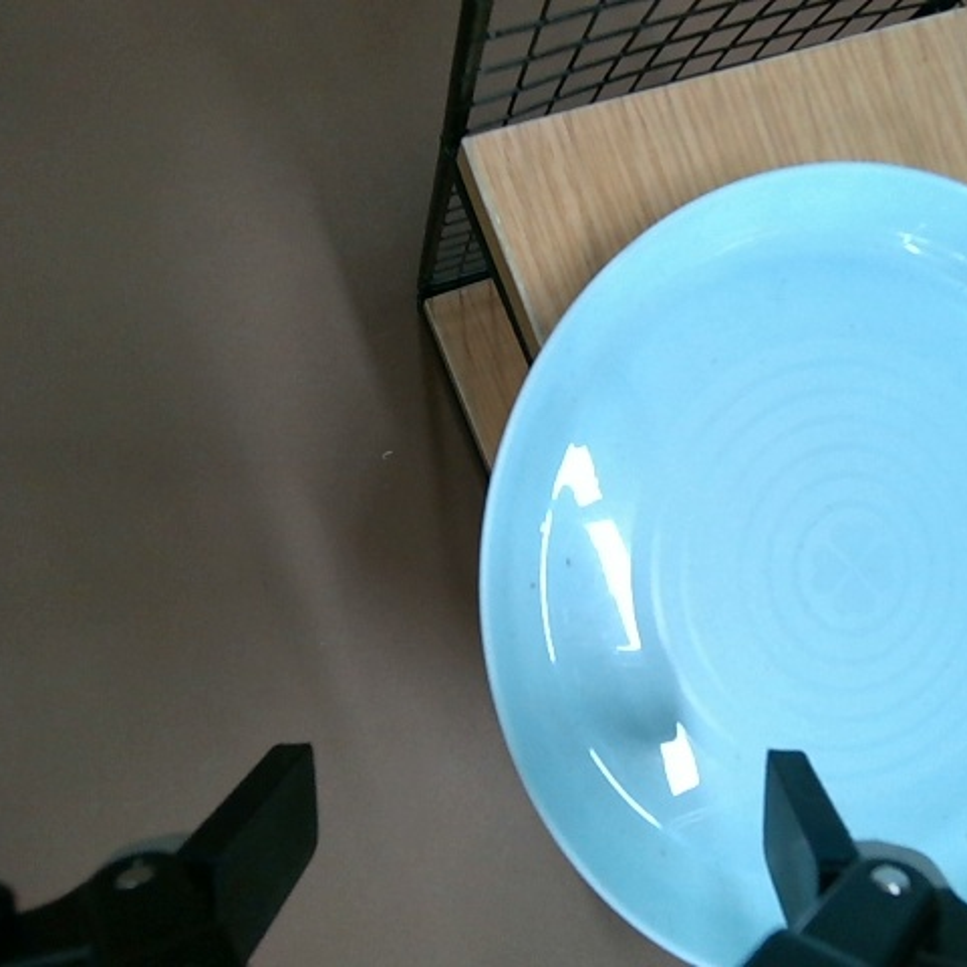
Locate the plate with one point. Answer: column 847, row 555
